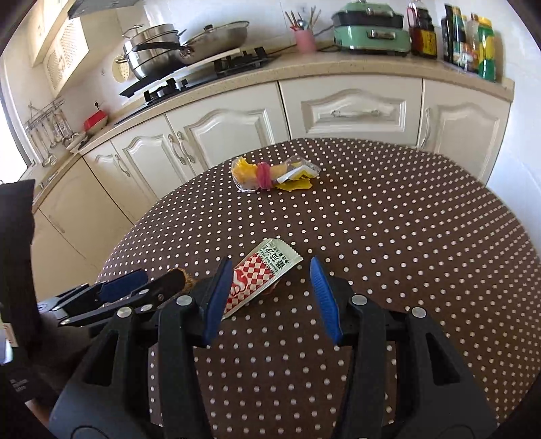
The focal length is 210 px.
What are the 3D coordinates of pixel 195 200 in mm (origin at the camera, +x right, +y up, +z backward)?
(-100, 10, -261)

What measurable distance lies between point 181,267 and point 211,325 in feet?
0.451

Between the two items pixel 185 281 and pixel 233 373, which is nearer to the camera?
pixel 233 373

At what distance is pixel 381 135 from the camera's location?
0.526 meters

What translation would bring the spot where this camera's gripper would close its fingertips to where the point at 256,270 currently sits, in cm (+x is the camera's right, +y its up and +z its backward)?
(-1.3, -1.1, -2.4)

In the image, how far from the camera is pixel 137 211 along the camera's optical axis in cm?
112.7

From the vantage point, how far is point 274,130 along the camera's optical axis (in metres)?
0.595

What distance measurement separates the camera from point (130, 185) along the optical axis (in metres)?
0.943

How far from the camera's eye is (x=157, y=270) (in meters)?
0.192

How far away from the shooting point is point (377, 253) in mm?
151

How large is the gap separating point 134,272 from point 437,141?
0.770m

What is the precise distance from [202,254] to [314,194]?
0.426ft

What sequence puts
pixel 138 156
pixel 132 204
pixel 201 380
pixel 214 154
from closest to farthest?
pixel 201 380, pixel 214 154, pixel 138 156, pixel 132 204

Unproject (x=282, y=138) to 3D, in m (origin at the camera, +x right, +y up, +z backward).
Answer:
(0.033, 0.211, -0.614)

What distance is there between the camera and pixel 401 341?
5.7 centimetres

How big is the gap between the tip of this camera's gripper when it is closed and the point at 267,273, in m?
0.024

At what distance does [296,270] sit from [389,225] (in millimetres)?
93

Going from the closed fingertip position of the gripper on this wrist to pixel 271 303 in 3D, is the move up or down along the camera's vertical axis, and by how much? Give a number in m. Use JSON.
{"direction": "down", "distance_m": 0.036}

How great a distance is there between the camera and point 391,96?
431 millimetres

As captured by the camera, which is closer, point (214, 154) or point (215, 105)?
point (215, 105)

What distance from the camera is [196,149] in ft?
2.293

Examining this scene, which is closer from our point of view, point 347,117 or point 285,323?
point 285,323

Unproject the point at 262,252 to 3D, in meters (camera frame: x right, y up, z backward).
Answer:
(-0.007, -0.035, -0.163)

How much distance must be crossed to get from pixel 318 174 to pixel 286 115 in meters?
0.395

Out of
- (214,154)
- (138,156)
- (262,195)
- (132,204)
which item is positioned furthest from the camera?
(132,204)

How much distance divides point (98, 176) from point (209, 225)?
1249 millimetres

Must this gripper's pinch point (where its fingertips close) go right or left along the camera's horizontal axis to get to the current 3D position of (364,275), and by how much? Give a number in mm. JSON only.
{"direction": "right", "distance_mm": 70}
